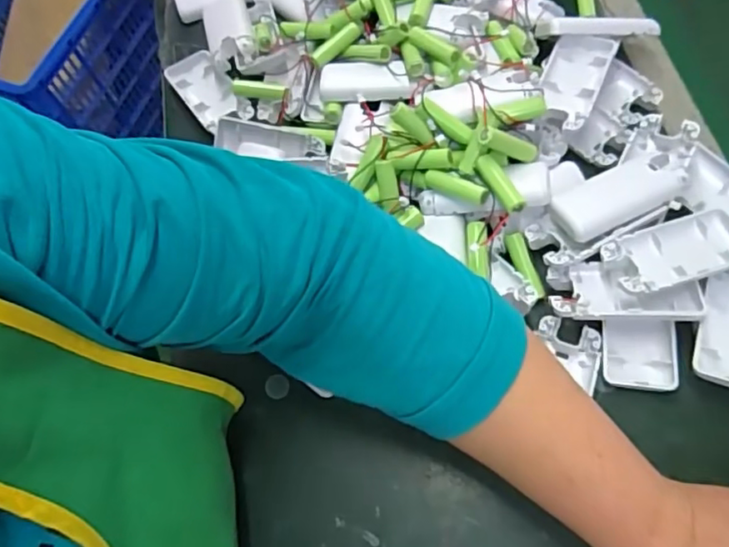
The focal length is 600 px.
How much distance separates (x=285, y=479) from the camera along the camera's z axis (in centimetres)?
41.4

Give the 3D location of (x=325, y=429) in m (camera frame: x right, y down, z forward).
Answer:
(-0.027, 0.107, 0.427)

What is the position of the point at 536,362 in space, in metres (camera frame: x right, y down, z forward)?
(0.091, 0.046, 0.321)

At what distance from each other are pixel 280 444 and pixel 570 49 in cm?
37.9

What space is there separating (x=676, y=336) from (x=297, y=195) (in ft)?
0.90

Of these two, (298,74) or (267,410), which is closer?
(267,410)

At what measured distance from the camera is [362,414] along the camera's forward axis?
0.43 meters

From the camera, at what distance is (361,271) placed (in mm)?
296

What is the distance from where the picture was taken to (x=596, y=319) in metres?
0.40

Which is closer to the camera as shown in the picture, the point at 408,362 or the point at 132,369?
the point at 132,369

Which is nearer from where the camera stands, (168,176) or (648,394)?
(168,176)

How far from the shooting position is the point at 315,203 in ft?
0.99

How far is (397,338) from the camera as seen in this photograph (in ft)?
1.00

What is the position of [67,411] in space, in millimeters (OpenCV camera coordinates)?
(-116, 53, 241)

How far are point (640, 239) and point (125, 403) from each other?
336 mm

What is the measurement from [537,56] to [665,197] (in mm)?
173

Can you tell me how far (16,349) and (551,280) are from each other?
0.33 m

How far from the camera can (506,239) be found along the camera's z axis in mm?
427

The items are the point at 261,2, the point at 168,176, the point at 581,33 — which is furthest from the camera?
the point at 261,2

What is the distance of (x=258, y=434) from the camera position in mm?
426

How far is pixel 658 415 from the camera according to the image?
39.8 centimetres

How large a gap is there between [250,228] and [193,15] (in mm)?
402

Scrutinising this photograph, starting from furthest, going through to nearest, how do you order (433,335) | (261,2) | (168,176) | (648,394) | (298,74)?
(261,2) → (298,74) → (648,394) → (433,335) → (168,176)
